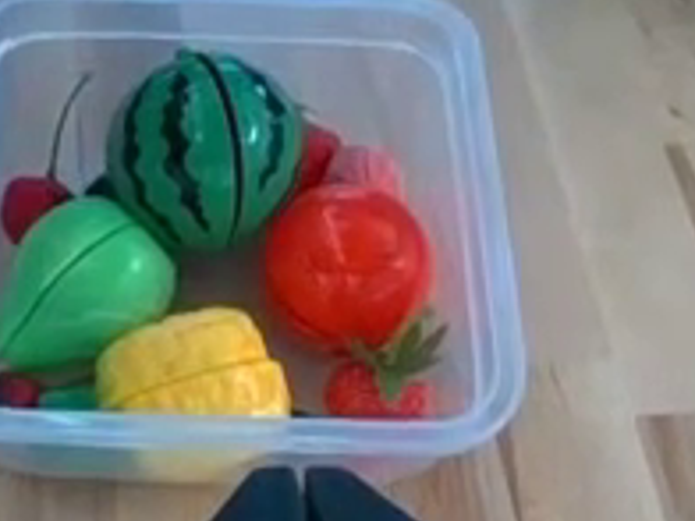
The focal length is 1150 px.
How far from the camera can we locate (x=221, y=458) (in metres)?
0.326

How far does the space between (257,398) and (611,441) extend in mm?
121

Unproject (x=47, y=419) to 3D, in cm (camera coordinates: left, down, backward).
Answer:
(8.0, 4.3, -29.9)

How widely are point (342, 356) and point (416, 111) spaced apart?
9.2 cm

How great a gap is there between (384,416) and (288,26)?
0.449 ft

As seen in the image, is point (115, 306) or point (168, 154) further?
point (168, 154)

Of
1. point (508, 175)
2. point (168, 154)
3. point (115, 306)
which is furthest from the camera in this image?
point (508, 175)

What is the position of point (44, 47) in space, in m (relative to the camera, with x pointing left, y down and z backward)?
(0.103, -0.072, -0.385)

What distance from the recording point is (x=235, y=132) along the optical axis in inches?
14.53

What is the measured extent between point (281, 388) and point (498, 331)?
65 mm

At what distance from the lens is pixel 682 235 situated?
434mm

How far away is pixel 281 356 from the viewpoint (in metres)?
0.382

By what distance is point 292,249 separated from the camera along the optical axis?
0.364 metres

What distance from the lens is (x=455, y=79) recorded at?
1.269 ft

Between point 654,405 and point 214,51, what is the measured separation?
188mm

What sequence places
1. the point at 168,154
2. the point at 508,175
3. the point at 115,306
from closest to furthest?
the point at 115,306 → the point at 168,154 → the point at 508,175

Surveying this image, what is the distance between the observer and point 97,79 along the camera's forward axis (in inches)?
15.76

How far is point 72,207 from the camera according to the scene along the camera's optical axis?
35.0 cm

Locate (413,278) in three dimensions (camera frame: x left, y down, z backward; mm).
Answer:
(-19, 6, -362)

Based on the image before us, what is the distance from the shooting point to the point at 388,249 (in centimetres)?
36.3

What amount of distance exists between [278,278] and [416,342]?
48mm

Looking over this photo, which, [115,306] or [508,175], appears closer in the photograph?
[115,306]

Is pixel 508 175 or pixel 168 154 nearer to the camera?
pixel 168 154
